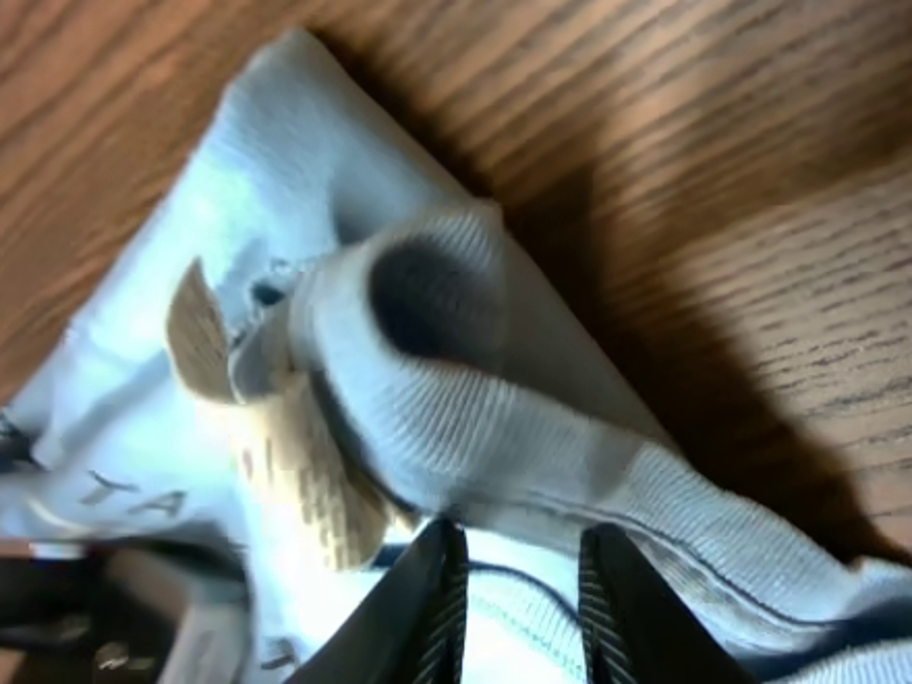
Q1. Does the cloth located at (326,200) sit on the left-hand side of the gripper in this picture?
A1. yep

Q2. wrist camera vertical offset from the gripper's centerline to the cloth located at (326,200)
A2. up: 4.1 cm

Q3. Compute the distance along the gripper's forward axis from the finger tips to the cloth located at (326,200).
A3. 3.8 cm

